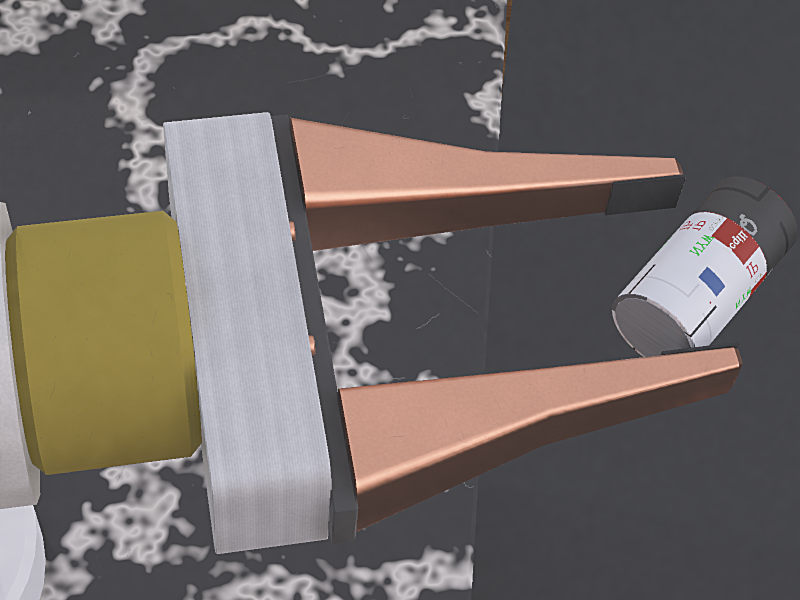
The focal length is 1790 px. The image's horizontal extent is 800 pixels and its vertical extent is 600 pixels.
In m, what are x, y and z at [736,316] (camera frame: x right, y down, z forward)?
(0.373, 0.018, 1.988)

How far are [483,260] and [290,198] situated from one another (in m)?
0.42

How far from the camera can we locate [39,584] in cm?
76.6

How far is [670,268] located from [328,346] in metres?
0.09

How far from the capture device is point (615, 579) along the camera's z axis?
180.2cm

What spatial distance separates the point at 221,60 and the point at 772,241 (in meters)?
0.53

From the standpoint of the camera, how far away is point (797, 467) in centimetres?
188.1

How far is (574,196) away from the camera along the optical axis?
1.584 ft

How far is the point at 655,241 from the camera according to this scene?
204.4 cm

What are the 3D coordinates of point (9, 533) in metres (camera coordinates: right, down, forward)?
(-0.164, 0.098, 0.753)

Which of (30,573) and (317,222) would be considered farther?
(30,573)

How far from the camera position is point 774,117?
215.3cm

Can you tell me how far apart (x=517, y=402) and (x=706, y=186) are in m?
1.69

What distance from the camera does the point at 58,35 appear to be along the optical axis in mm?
959

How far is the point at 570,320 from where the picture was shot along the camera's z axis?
1979mm

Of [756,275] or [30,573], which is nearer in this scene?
[756,275]

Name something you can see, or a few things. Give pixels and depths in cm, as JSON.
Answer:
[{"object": "battery", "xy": [706, 269], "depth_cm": 46.0}]

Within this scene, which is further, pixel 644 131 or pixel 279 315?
pixel 644 131
